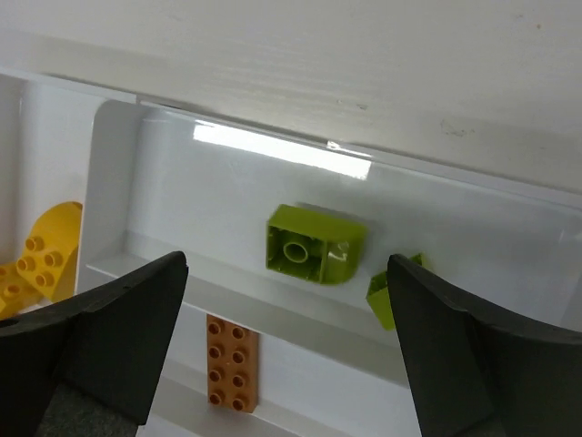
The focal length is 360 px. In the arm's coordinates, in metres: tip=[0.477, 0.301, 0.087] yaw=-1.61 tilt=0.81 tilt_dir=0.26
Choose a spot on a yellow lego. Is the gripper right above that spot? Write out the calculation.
Yellow lego: at (47, 263)
Where the gripper would land: (306, 247)
Offset right in the picture ≈ -0.158 m
Offset up in the picture ≈ -0.017 m
Picture right, in the arm's axes = (cos(yaw), sin(yaw)) = (cos(-1.61), sin(-1.61)) = (-0.039, -0.999)
Picture up, in the arm's axes = (-sin(yaw), cos(yaw)) = (0.999, -0.039)
Move = offset right × picture right + offset up × picture up = -0.158 × (-0.039, -0.999) + (-0.017) × (0.999, -0.039) = (-0.011, 0.159) m
Target = tip + move = (0.477, 0.301) + (-0.011, 0.159) = (0.466, 0.460) m
Length of the move = √((-0.011)² + 0.159²) = 0.159 m
Lined up (within 0.02 m)? 0.159 ≥ 0.02, so no
